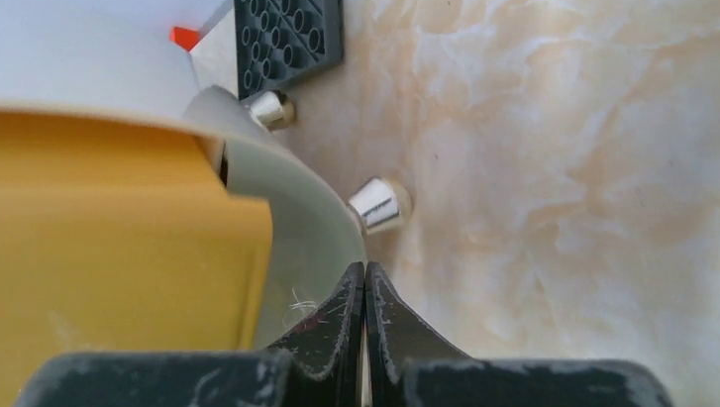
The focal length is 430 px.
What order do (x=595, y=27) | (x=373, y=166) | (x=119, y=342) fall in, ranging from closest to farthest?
(x=119, y=342), (x=595, y=27), (x=373, y=166)

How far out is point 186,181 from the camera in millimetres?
105

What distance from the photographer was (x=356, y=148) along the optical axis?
0.772 ft

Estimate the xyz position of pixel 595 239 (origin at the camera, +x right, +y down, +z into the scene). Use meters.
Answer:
(0.075, 0.011, 0.132)

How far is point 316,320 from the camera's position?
0.305 ft

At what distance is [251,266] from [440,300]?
0.354 feet

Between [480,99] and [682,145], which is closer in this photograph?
[682,145]

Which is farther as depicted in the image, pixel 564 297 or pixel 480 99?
pixel 480 99

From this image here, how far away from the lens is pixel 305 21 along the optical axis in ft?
0.825

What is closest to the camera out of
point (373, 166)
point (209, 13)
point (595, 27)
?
point (595, 27)

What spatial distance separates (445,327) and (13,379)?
5.78 inches

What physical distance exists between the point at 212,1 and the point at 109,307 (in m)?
0.414

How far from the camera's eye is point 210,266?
10.2 cm

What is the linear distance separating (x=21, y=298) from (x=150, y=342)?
1.08 inches

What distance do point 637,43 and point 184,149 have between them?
0.442ft

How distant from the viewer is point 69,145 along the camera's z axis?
0.111 m

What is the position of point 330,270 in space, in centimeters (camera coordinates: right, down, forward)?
(-1.2, 2.7, 17.1)

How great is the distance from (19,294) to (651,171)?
0.523ft

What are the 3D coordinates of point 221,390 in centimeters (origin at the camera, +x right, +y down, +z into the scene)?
(-1.0, 1.4, 3.2)

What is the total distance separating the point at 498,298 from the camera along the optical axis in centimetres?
16.3

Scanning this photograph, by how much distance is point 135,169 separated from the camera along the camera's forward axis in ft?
0.346

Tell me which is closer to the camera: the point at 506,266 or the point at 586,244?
the point at 586,244

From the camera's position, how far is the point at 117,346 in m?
0.101
